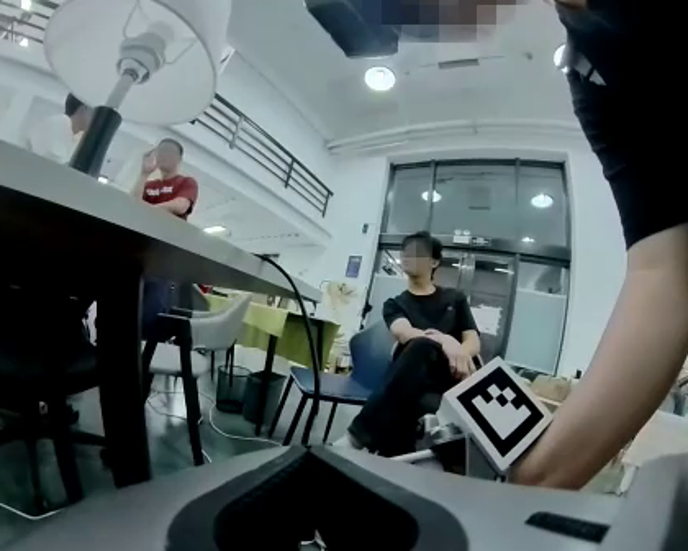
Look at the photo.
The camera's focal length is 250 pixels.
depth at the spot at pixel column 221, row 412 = 1.26 m.
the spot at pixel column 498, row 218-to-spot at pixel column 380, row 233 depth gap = 0.88 m.
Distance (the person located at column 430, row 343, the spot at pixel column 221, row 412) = 1.32 m.
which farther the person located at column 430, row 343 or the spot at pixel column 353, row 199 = The spot at pixel column 353, row 199.
